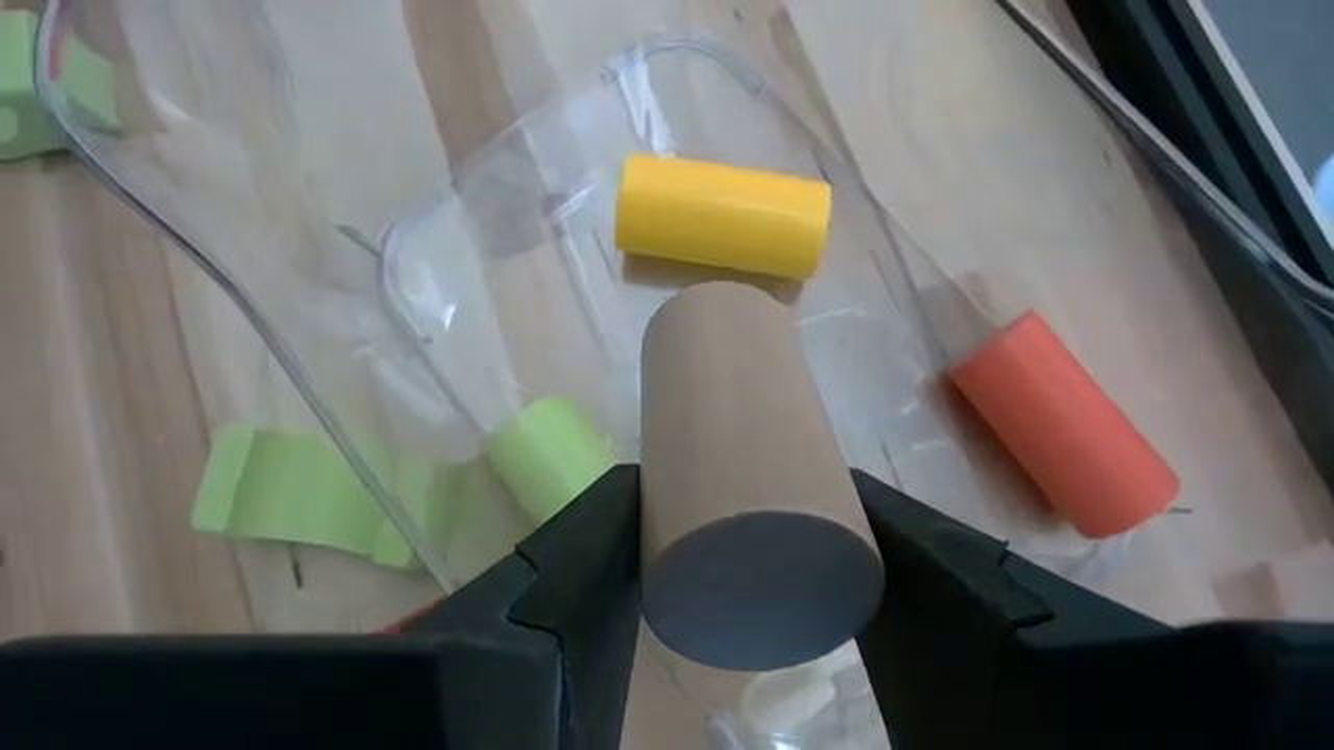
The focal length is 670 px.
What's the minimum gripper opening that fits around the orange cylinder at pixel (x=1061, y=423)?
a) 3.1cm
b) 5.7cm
a) 3.1cm
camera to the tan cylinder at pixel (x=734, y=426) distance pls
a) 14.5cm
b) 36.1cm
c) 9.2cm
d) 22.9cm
c) 9.2cm
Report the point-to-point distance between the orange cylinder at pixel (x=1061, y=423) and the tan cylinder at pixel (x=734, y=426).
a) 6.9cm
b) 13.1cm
b) 13.1cm
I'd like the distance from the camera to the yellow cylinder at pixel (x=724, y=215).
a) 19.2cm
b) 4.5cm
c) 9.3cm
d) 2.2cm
a) 19.2cm
